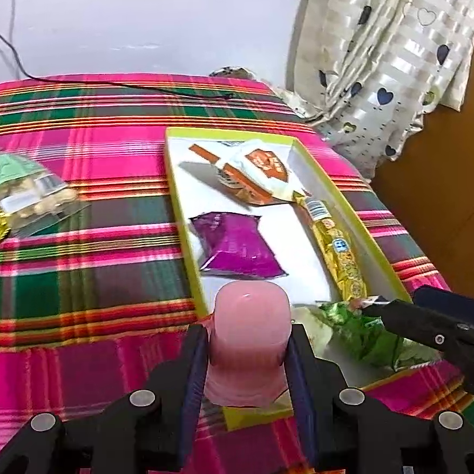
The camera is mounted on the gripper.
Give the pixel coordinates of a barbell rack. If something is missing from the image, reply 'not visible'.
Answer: not visible
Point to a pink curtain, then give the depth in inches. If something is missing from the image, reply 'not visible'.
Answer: not visible
Find the depth of the pink jelly cup. (Unit: inches) Digits only. If something is missing from the image, reply 'not visible'.
Answer: 4.0
